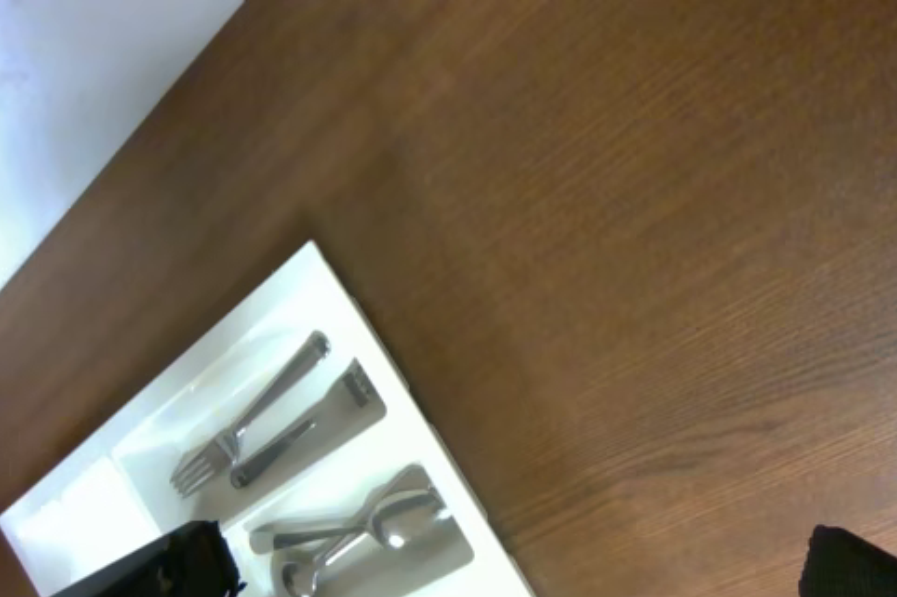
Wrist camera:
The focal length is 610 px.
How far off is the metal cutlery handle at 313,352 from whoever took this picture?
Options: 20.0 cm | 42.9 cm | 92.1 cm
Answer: 42.9 cm
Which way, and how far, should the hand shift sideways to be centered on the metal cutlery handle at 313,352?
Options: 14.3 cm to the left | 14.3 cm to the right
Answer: 14.3 cm to the left
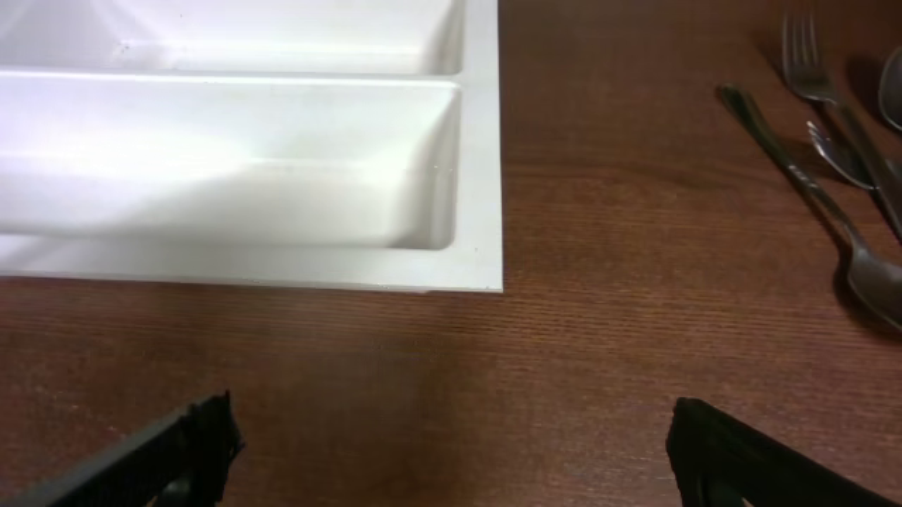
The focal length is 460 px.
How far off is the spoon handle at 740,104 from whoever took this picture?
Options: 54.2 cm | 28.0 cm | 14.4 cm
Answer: 28.0 cm
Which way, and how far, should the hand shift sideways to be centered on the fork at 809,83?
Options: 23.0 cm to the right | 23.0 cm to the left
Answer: 23.0 cm to the right
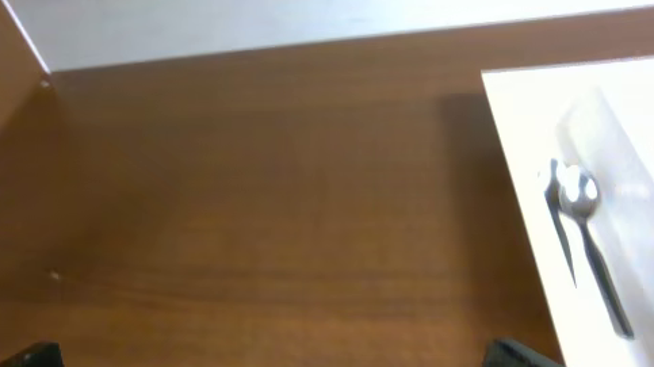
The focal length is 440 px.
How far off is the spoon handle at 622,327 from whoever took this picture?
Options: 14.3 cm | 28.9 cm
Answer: 28.9 cm
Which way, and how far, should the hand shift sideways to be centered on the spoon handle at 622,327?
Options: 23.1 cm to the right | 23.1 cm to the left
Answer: 23.1 cm to the right
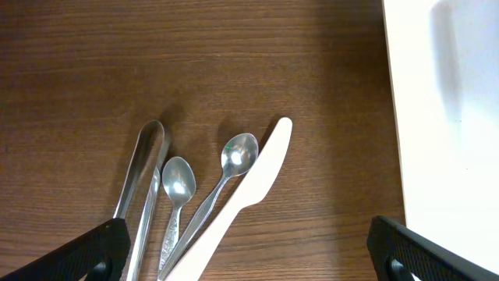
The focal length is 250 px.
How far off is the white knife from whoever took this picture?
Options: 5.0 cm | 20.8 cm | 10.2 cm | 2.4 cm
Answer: 20.8 cm
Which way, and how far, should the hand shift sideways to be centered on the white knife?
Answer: 0.3 cm to the right.
